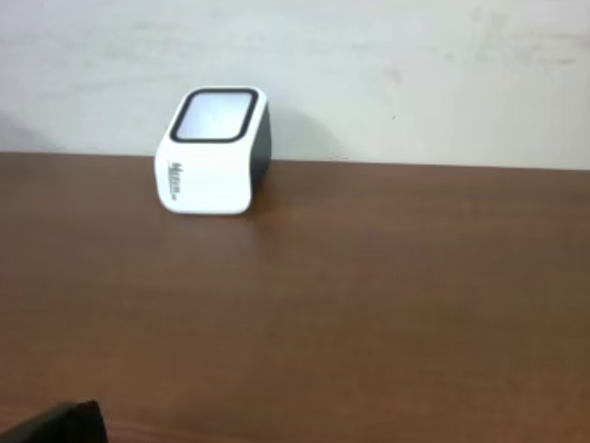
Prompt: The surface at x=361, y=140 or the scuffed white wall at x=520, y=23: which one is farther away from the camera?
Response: surface at x=361, y=140

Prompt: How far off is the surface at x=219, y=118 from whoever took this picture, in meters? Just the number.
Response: 0.563

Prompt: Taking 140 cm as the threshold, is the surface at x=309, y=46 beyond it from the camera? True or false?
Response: false

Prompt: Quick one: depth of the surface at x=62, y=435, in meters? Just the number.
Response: 0.091

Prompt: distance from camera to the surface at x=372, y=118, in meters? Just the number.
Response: 0.603

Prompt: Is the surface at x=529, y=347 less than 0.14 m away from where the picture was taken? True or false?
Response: false

